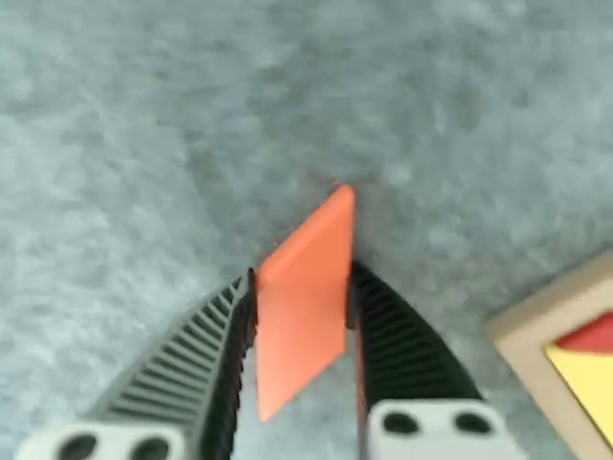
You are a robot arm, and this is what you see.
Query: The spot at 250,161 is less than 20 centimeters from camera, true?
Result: Yes.
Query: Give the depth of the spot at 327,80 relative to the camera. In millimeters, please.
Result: 93 millimeters.
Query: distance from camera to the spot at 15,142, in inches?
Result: 4 inches.
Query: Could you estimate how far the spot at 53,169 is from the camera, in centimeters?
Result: 10 centimeters.
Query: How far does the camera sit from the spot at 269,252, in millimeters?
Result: 108 millimeters.
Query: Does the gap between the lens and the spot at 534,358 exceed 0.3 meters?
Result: No.
